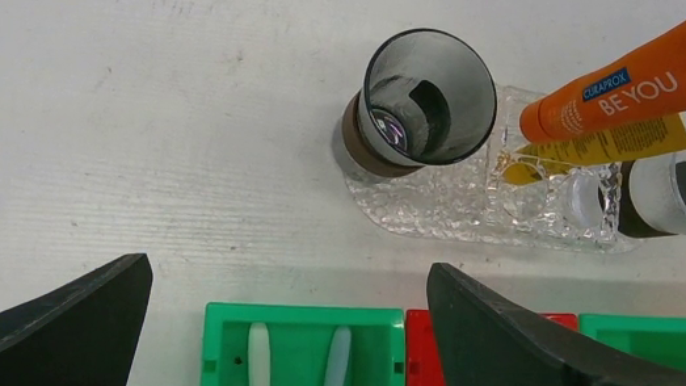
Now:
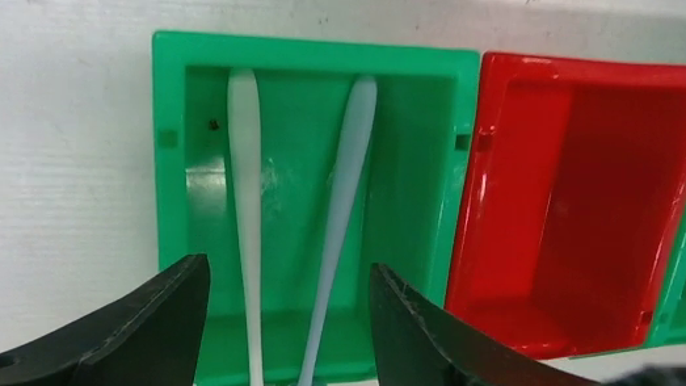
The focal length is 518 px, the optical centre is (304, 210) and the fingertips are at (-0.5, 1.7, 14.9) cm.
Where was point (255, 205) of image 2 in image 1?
out of view
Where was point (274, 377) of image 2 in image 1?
out of view
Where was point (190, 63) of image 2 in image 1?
[226, 320]
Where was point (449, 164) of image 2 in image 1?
[392, 383]
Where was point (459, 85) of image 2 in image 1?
[392, 331]
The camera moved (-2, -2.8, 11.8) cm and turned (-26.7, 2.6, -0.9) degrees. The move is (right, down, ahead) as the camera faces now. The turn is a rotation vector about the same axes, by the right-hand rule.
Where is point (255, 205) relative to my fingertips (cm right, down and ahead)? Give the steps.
Match in image 1: out of view, so can't triangulate
Estimated depth ≈ 24.4 cm
Right of the camera = (x − centre x) × depth / focal length = (255 − 304) × 24.4 / 518 = -2.3 cm
Down from the camera = (y − centre y) × depth / focal length = (205 − 210) × 24.4 / 518 = -0.2 cm
Offset = (right, down, depth) − fingertips = (-2.3, -0.2, 24.4) − (-0.5, 1.7, 14.9) = (-1.8, -1.9, 9.5) cm
Between the fingers? no
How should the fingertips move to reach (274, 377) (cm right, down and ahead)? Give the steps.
Match in image 1: out of view, so can't triangulate
Estimated depth ≈ 25.8 cm
Right of the camera = (x − centre x) × depth / focal length = (274 − 304) × 25.8 / 518 = -1.5 cm
Down from the camera = (y − centre y) × depth / focal length = (377 − 210) × 25.8 / 518 = 8.3 cm
Offset = (right, down, depth) − fingertips = (-1.5, 8.3, 25.8) − (-0.5, 1.7, 14.9) = (-1.0, 6.6, 10.9) cm
Between the fingers? no
